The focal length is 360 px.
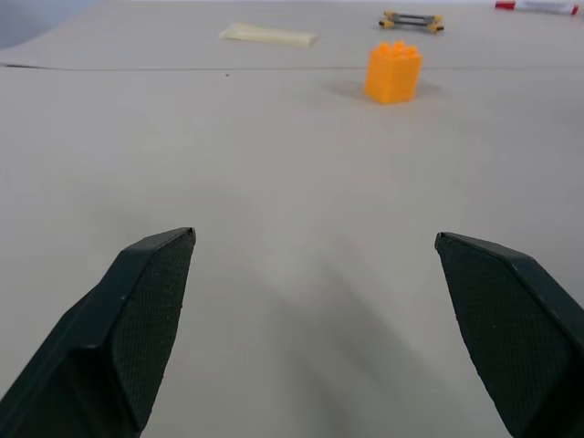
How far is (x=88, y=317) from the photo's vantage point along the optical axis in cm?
6.0

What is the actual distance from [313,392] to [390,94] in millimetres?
245

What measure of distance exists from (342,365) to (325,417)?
18 millimetres

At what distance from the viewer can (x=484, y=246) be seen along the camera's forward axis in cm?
8.2

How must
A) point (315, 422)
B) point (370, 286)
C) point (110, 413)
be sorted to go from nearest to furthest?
1. point (110, 413)
2. point (315, 422)
3. point (370, 286)

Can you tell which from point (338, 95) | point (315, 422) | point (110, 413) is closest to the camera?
point (110, 413)

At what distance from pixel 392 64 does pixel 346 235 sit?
17.6cm

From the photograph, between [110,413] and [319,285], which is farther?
[319,285]

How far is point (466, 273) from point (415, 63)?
24.1 centimetres

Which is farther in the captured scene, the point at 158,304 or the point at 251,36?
the point at 251,36

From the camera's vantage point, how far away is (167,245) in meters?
0.081

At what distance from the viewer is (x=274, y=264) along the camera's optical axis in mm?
148

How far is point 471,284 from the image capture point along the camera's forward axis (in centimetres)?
8.4

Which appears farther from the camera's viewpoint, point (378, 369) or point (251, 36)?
point (251, 36)

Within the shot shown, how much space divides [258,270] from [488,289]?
88mm

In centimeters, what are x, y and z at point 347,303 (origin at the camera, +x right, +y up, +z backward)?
(2.1, -3.1, -13.5)

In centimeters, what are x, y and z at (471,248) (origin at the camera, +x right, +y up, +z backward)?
(4.3, -0.7, -8.5)

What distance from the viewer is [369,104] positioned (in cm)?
28.5

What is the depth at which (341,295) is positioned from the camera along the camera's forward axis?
0.452ft

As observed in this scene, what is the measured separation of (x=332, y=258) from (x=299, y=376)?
5.3cm

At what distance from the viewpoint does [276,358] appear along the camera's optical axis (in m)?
0.116

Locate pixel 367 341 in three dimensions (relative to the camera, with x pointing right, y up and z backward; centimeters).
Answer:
(2.5, -4.1, -12.2)

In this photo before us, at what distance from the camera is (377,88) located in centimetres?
29.2
